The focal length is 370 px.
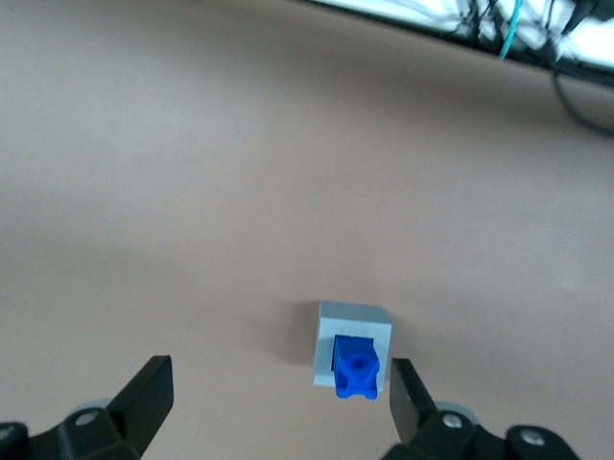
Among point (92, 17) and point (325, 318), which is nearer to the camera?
point (325, 318)

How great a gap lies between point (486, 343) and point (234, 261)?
1.296 ft

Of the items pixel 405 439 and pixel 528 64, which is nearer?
pixel 405 439

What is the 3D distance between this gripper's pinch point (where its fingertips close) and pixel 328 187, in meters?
0.393

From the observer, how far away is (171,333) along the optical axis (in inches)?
21.57

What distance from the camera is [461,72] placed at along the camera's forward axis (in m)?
0.515

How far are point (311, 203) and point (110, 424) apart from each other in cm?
44.8

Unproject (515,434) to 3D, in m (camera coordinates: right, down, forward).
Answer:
(0.054, 0.054, 0.096)

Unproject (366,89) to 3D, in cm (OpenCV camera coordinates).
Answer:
(7.8, -19.8, 51.7)

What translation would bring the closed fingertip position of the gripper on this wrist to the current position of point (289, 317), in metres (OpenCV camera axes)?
(-0.023, 0.076, 0.391)

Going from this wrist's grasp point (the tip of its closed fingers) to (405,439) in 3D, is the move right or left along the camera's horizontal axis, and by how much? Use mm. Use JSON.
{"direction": "right", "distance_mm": 40}

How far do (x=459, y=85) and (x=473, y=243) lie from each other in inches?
8.91

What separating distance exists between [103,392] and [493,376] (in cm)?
59.2

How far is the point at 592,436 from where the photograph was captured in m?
0.563

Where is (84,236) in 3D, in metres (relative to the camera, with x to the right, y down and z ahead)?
(-0.330, 0.008, 0.534)

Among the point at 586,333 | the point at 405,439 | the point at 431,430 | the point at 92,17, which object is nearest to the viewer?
the point at 431,430

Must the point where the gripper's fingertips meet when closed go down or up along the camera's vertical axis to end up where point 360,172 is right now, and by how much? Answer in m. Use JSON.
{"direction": "up", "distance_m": 0.137}

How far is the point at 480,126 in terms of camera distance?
1.712 feet

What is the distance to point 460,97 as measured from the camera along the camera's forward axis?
51.8 centimetres

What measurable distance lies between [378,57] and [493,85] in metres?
0.167

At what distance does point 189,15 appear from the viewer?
50.6cm

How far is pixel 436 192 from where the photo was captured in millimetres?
530

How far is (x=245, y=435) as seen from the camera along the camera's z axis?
56.3 cm

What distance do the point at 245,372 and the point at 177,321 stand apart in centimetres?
12.7

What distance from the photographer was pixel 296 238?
53.6 centimetres

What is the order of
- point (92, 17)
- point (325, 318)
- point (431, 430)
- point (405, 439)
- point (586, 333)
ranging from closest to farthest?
point (431, 430), point (405, 439), point (325, 318), point (92, 17), point (586, 333)

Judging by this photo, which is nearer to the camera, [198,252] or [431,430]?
[431,430]
